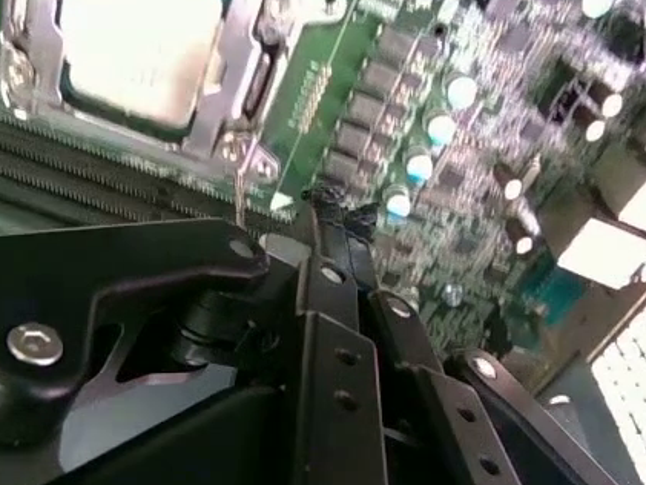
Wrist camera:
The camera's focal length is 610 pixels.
Depth check: which is nearer the camera, point (161, 37) or point (108, 381)?
A) point (108, 381)
B) point (161, 37)
-> A
Depth check: which is nearer the camera, point (303, 470) or point (353, 261)?
A) point (303, 470)
B) point (353, 261)
-> A
Depth check: which is nearer the camera, point (172, 478) or point (59, 188)?
A) point (172, 478)
B) point (59, 188)
-> A
I want to know how far point (172, 478) is from point (161, 37).
A) 0.141 m
B) 1.256 m
C) 0.293 m
D) 0.606 m
-> A
How long would a straight line from point (108, 381) to point (303, 470) be?
A) 0.011 m
B) 0.021 m
C) 0.005 m
D) 0.041 m
-> D
What's the depth to point (332, 220)?
A) 0.148 m
B) 0.076 m
-> A
Please determine how far apart point (59, 188) and point (353, 261) are.
A) 0.125 m
B) 0.192 m
-> A
